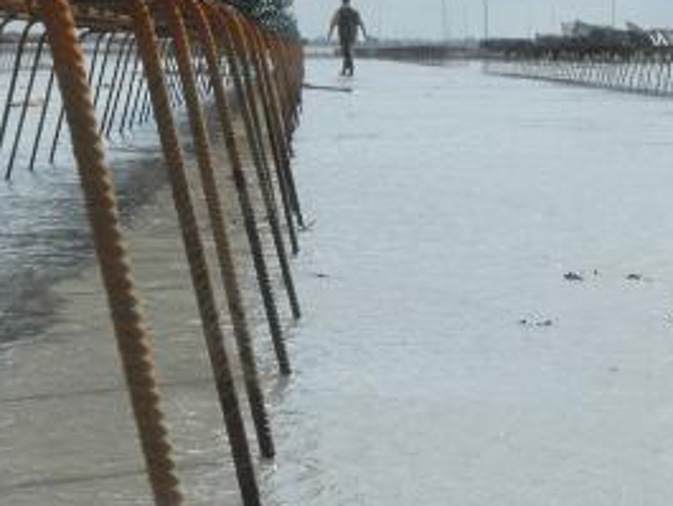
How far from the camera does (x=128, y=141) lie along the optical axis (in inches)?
797

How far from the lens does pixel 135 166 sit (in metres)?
16.1

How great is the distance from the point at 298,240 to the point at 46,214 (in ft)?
6.84

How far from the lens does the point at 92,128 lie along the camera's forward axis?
2.70 meters

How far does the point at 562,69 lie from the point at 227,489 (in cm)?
6275

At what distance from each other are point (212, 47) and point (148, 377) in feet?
15.1

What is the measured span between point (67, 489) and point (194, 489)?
11.8 inches

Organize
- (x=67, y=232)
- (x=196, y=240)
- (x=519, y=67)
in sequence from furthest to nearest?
1. (x=519, y=67)
2. (x=67, y=232)
3. (x=196, y=240)

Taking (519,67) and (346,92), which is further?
(519,67)

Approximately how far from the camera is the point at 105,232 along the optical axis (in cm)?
271

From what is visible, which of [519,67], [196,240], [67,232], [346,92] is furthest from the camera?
[519,67]

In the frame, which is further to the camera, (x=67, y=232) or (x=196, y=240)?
(x=67, y=232)

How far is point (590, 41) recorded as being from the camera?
5971cm

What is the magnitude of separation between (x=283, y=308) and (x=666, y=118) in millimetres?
20091

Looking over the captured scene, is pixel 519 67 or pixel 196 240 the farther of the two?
pixel 519 67

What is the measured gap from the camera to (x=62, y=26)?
2688mm

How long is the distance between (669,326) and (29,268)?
3.17m

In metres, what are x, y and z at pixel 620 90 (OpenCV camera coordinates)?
(6.36, -3.63, 42.67)

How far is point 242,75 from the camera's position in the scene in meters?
9.48

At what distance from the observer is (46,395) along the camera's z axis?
577cm

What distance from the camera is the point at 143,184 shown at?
14162 mm

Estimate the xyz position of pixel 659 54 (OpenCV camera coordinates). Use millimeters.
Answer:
(8235, -5050, 48650)

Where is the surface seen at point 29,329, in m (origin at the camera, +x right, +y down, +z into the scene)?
(-1.13, 0.28, 7.09)
